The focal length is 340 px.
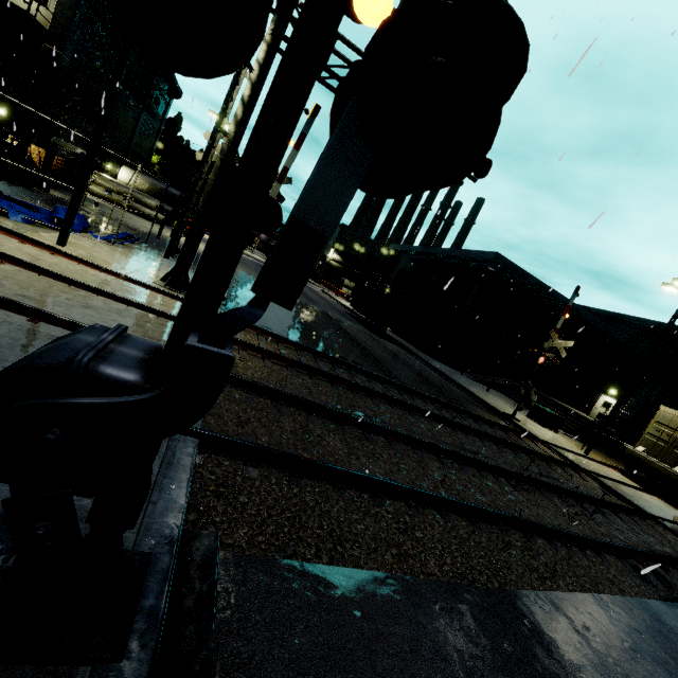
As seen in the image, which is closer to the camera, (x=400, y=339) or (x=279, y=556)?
(x=279, y=556)

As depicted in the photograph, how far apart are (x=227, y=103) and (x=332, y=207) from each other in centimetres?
1006

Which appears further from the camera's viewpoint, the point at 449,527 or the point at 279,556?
the point at 449,527

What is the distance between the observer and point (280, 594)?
3.07 metres

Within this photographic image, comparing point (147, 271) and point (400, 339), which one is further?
point (400, 339)

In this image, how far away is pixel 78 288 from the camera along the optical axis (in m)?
7.04

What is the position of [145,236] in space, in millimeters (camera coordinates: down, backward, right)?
(-5706, -18922, -10791)

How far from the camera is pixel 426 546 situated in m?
4.60

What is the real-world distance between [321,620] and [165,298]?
8.61 metres

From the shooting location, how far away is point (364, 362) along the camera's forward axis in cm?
1534

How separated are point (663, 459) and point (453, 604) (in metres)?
20.1

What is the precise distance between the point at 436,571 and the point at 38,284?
8.15m

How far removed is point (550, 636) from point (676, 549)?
9483 mm

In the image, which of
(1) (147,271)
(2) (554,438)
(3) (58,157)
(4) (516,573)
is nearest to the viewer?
(4) (516,573)

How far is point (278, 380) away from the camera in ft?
26.3

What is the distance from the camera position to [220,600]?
9.16 feet

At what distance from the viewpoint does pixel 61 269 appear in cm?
765

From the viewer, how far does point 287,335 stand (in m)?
13.3

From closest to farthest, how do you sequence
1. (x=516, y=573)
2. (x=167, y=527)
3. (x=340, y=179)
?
(x=340, y=179)
(x=167, y=527)
(x=516, y=573)

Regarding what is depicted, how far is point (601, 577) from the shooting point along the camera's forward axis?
617cm

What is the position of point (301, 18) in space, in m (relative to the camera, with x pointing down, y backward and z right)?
(-1.44, -1.52, -0.17)

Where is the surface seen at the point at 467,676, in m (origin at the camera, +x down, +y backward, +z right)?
(3.15, -3.17, 1.20)

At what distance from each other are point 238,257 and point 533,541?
7.14 m
